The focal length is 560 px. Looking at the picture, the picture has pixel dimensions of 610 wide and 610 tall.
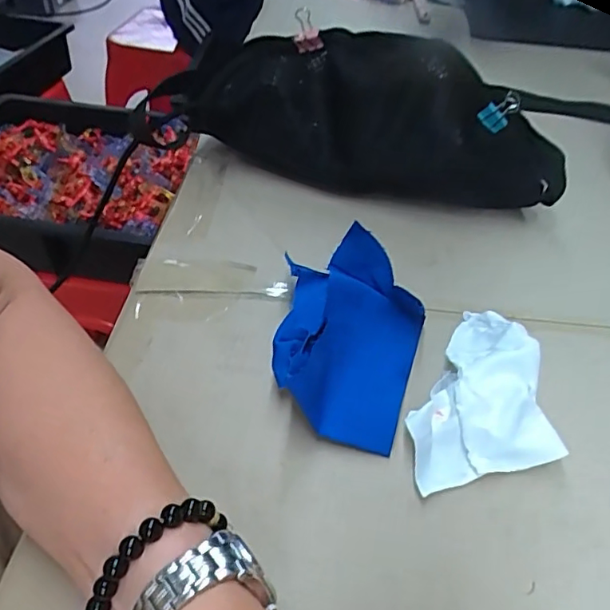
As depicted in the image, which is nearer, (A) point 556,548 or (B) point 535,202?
(A) point 556,548

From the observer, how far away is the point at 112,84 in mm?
1325

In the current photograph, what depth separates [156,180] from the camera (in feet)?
2.350

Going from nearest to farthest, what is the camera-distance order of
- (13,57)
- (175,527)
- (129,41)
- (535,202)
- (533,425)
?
1. (175,527)
2. (533,425)
3. (535,202)
4. (13,57)
5. (129,41)

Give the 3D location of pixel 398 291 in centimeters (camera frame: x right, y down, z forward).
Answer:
(5.4, -0.8, 32.3)

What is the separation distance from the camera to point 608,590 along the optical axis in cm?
23.7

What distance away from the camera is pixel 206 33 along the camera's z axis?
1047 mm

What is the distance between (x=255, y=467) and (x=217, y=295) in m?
0.121

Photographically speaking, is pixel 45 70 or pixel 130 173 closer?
pixel 130 173

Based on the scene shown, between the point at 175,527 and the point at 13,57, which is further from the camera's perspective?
the point at 13,57

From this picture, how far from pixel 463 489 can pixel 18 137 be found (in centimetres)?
78.3

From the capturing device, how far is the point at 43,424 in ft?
0.752

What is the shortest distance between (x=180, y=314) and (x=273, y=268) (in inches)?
2.60

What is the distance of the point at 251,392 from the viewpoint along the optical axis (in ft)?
0.985

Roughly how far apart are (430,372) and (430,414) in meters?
0.032

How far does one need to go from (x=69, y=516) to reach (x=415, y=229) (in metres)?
0.309

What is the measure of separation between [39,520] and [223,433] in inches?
3.55

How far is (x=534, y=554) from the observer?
24.5cm

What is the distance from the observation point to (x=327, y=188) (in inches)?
17.51

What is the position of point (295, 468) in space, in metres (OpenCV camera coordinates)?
(-0.005, 0.078, 0.269)

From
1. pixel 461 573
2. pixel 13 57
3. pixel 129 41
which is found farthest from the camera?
pixel 129 41

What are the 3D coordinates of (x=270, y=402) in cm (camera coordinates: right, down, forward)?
(-1.8, 5.1, 29.4)

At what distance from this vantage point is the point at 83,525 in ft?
0.676
